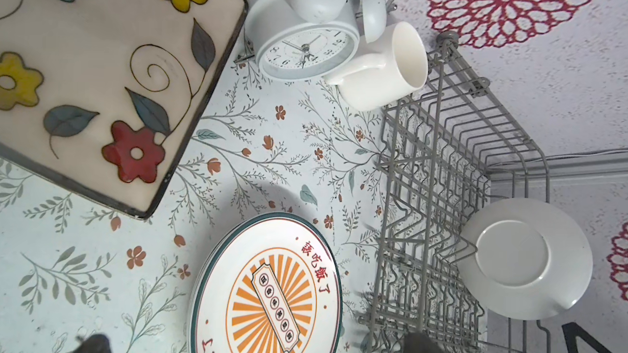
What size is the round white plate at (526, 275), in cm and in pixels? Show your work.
True span ~ 17.2 cm
Opposite edges: (520, 318), (531, 199)
Span in pixels = sqrt((531 - 520)**2 + (318 - 199)**2) = 120 px
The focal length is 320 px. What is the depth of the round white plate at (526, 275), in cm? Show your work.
Distance = focal length * true span / span in pixels = 320 * 17.2 / 120 = 45.9 cm
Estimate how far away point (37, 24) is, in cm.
20.0
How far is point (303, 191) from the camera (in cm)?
37.0
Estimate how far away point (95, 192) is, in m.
0.202
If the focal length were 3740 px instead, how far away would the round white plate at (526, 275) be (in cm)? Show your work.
Distance = focal length * true span / span in pixels = 3740 * 17.2 / 120 = 536.1 cm
